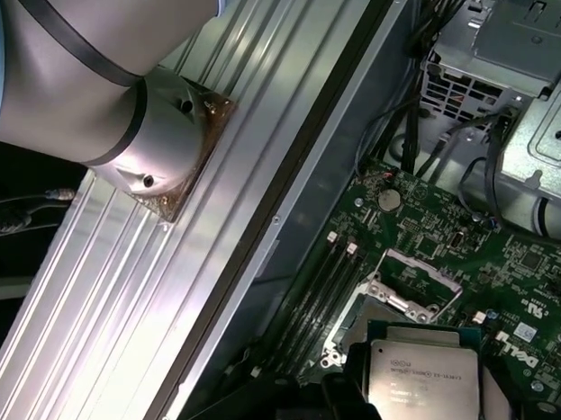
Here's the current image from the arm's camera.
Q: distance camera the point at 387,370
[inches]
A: 5.5
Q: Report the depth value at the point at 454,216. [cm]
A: 28.4
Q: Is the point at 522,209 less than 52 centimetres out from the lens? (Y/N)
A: Y
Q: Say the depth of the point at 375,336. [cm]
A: 15.3
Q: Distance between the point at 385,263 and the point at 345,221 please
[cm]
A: 4.9
